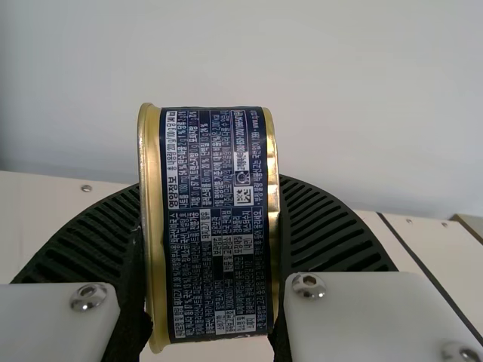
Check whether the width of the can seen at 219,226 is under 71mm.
yes
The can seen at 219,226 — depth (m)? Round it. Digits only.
0.10
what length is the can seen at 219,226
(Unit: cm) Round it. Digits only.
8
